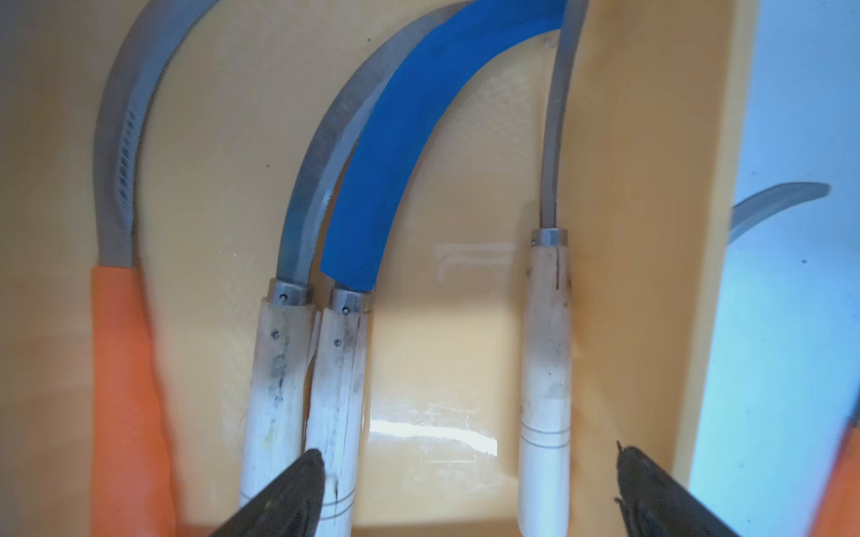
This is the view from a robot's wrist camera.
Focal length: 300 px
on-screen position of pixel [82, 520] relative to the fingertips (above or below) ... below
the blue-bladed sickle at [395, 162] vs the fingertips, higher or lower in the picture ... higher
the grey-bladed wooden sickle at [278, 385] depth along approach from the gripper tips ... 1.3 inches
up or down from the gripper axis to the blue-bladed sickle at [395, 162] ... up
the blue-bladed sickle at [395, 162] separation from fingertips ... 4.1 inches
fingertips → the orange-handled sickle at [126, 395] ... 5.5 inches
